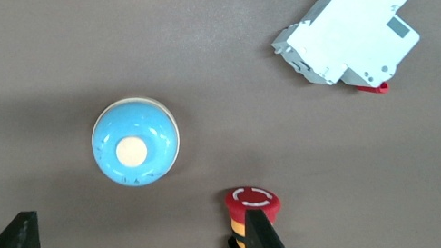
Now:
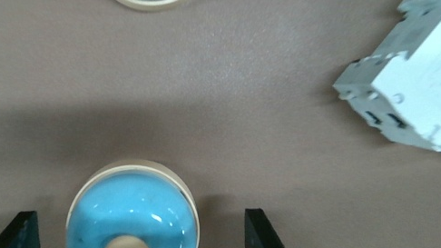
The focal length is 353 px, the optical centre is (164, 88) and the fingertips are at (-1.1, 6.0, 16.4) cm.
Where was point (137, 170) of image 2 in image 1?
[137, 101]
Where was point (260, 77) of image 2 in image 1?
[221, 39]
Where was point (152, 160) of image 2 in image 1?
[147, 96]
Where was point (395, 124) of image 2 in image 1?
[306, 69]
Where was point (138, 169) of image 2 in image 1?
[137, 100]
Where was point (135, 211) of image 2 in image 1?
[136, 125]
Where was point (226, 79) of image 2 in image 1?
[198, 41]
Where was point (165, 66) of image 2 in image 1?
[156, 32]
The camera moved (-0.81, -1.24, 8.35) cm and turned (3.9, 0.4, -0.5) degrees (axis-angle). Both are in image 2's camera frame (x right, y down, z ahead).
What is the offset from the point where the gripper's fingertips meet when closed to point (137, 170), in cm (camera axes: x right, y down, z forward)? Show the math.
Match in image 1: (137, 101)
Lens distortion: small
Corrected for the turn = (137, 101) rotated by (-3.9, -0.4, 0.5) degrees = (134, 125)
Parallax in y = 125 - 170 = -45 px
Pixels from centre = 125 - 88 = 37 px
Depth = (focal length * move down - pixels from centre * move ahead) / parallax = (353 * (-1.24) - 37 * 8.35) / (-45) = (-437.72 - 308.95) / (-45) = -746.67 / (-45) = 16.6 cm
Right of the camera = (x - centre x) * depth / focal length = (137 - 164) * 16.6 / 353 = -1.3 cm
Down from the camera = (y - centre y) * depth / focal length = (170 - 88) * 16.6 / 353 = 3.9 cm
Offset = (right, down, depth) - fingertips = (-1.3, 3.9, 16.6) - (-1.1, 6.0, 16.4) = (-0.2, -2.1, 0.2) cm
Would the fingertips close on that exact spot? no
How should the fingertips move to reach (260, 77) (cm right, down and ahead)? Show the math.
Match in image 1: (221, 39)
Lens distortion: small
Corrected for the turn = (221, 39) rotated by (-3.9, -0.4, 0.5) degrees = (218, 64)
Parallax in x = 218 - 260 = -42 px
Pixels from centre = 218 - 164 = 54 px
Depth = (focal length * move right - pixels from centre * move ahead) / parallax = (353 * (-0.81) - 54 * 8.35) / (-42) = (-285.93 - 450.9) / (-42) = -736.83 / (-42) = 17.5 cm
Right of the camera = (x - centre x) * depth / focal length = (260 - 164) * 17.5 / 353 = 4.8 cm
Down from the camera = (y - centre y) * depth / focal length = (77 - 88) * 17.5 / 353 = -0.5 cm
Offset = (right, down, depth) - fingertips = (4.8, -0.5, 17.5) - (-1.1, 6.0, 16.4) = (5.9, -6.5, 1.1) cm
Would the fingertips close on that exact spot? no
